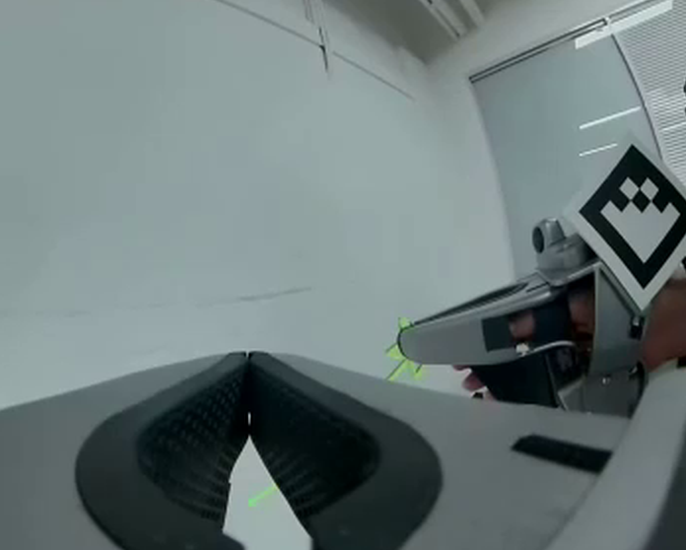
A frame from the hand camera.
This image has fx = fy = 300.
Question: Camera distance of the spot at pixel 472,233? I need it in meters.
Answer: 1.986

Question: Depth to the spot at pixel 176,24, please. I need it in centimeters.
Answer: 59.0

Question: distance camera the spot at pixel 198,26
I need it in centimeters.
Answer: 64.4

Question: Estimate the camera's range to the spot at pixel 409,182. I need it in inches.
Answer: 58.7

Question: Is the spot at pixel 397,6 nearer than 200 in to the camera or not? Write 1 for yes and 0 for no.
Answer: 1

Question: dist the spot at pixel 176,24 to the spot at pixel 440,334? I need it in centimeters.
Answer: 102.0

